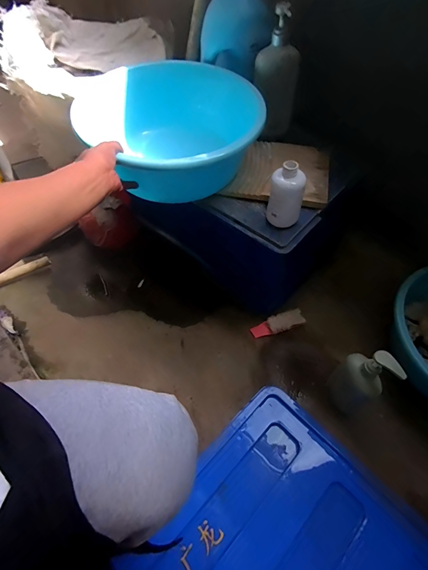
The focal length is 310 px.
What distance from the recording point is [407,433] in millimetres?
749

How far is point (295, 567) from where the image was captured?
0.53 m

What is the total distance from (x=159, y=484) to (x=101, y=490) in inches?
1.92

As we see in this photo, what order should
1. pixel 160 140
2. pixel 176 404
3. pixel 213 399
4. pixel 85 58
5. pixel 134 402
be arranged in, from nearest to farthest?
pixel 134 402
pixel 176 404
pixel 213 399
pixel 160 140
pixel 85 58

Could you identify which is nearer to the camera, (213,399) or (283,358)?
(213,399)

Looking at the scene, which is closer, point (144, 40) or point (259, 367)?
point (259, 367)

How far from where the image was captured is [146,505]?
0.26 metres

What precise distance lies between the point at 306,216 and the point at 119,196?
1.669ft

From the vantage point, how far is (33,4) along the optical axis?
0.80 meters

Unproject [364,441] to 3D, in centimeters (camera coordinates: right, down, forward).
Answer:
(39.5, 41.1, 80.6)

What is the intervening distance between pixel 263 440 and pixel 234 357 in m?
0.19

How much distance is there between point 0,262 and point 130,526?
0.29m

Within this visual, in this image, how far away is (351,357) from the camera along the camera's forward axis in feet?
2.01

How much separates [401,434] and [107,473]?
77.2cm

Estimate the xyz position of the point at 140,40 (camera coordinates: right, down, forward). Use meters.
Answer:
(-0.213, -0.706, 0.885)

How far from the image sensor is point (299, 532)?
0.56m

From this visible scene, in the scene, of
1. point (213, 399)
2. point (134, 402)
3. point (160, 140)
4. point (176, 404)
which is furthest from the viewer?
point (160, 140)

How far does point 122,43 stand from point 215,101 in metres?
0.42

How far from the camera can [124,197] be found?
85.2cm

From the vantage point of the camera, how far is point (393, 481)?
2.408ft

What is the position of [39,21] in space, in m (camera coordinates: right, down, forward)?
(-0.463, -0.702, 0.815)

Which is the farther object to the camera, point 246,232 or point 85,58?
point 85,58

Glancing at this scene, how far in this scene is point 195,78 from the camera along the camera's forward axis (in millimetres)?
685
